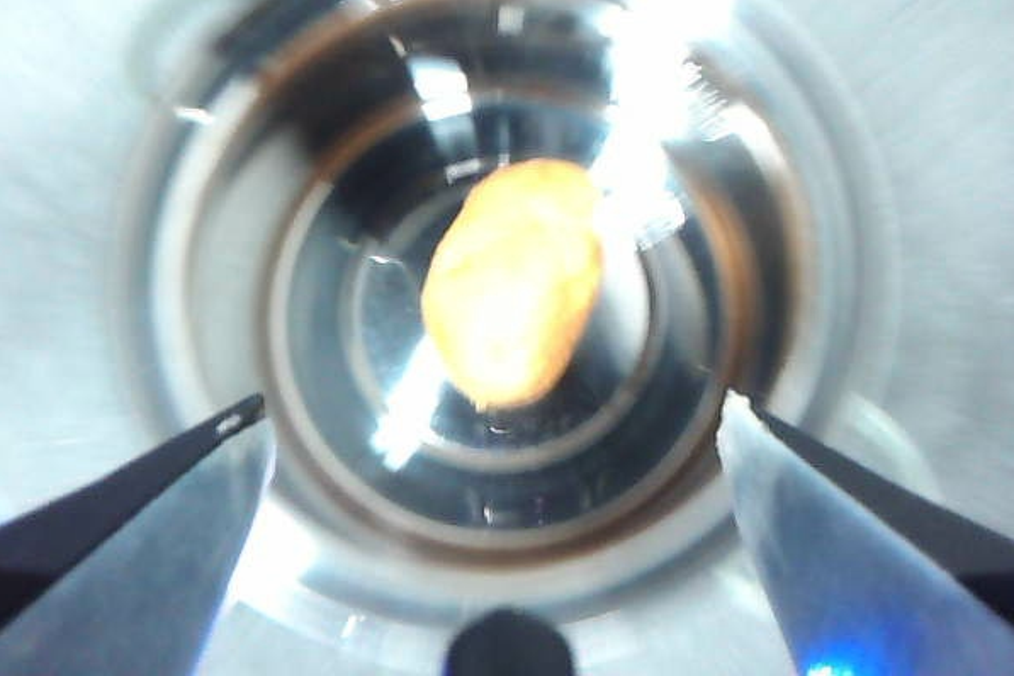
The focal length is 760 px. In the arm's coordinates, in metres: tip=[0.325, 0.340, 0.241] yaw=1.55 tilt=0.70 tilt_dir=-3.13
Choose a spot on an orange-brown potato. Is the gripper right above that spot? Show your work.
Orange-brown potato: at (515, 282)
Going straight down, the gripper lands at: (505, 477)
Error right in the image ≈ 0.003 m
Error up in the image ≈ 0.059 m
Image right, in the arm's axes = (cos(yaw), sin(yaw)) = (cos(1.55), sin(1.55)) = (0.021, 1.000)
Image up, in the arm's axes = (-sin(yaw), cos(yaw)) = (-1.000, 0.021)
Move = error right · image right + error up · image up = 0.003 · (0.021, 1.000) + 0.059 · (-1.000, 0.021) = (-0.059, 0.004) m
New position = tip + move = (0.325, 0.340) + (-0.059, 0.004) = (0.266, 0.344) m
Length of the move = √((-0.059)² + 0.004²) = 0.059 m
Lined up (within 0.02 m)? 0.059 ≥ 0.02, so no
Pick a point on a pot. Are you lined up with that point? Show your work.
Pot: at (163, 253)
Going straight down, the gripper lands at: (505, 477)
Error right in the image ≈ -0.111 m
Error up in the image ≈ 0.065 m
Image right, in the arm's axes = (cos(yaw), sin(yaw)) = (cos(1.55), sin(1.55)) = (0.021, 1.000)
Image up, in the arm's axes = (-sin(yaw), cos(yaw)) = (-1.000, 0.021)
Move = error right · image right + error up · image up = -0.111 · (0.021, 1.000) + 0.065 · (-1.000, 0.021) = (-0.067, -0.110) m
New position = tip + move = (0.325, 0.340) + (-0.067, -0.110) = (0.258, 0.230) m
Length of the move = √((-0.067)² + (-0.110)²) = 0.129 m
Lined up (within 0.02 m)? 0.129 ≥ 0.02, so no
